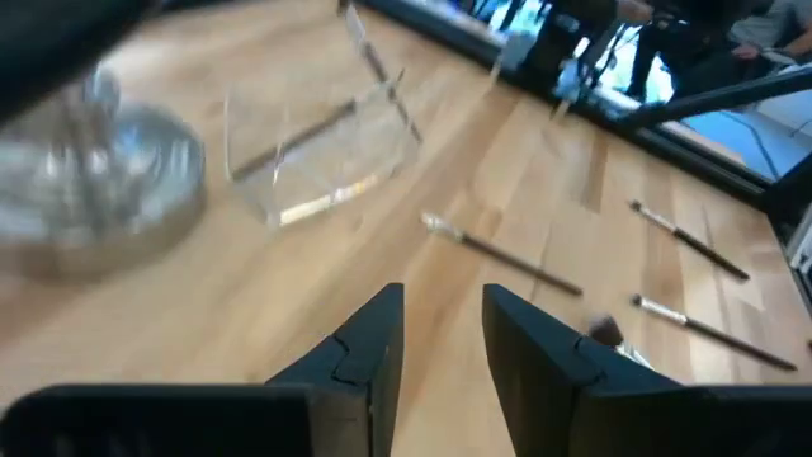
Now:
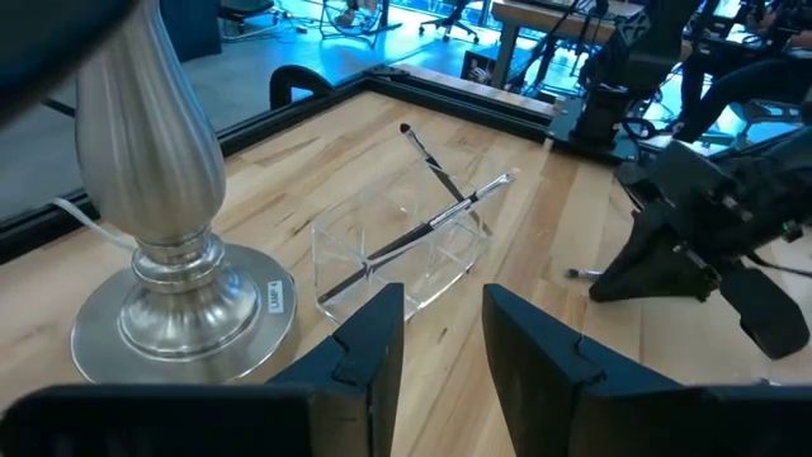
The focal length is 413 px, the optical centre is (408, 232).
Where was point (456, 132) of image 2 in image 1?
[407, 46]
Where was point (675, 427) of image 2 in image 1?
on the gripper
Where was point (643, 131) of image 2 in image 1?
[588, 78]
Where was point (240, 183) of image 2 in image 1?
[163, 48]
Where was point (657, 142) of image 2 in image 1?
[599, 93]
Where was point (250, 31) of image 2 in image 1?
out of view
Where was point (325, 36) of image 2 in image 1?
out of view
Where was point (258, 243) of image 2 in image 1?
[171, 111]
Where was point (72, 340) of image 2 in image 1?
out of view
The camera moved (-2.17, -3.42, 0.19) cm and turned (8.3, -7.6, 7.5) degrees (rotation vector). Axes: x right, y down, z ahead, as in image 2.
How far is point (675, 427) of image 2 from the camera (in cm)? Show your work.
Same point in image 1: it moves with the camera, so can't triangulate
Depth by eye: about 4.1 cm
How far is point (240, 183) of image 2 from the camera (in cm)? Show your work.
Same point in image 1: (163, 48)
Lens distortion: small
With the camera's turn undone = (163, 48) rotated by (-8.3, 7.6, -7.5) degrees = (225, 151)
Shift in y = 151 - 183 = -32 px
Pixels from centre = 151 - 232 = -81 px
Depth = (focal length * move down - pixels from centre * move ahead) / shift = (413 * (-3.42) - (-81) * 0.19) / (-32) = (-1412.46 - (-15.39)) / (-32) = -1397.07 / (-32) = 43.7 cm
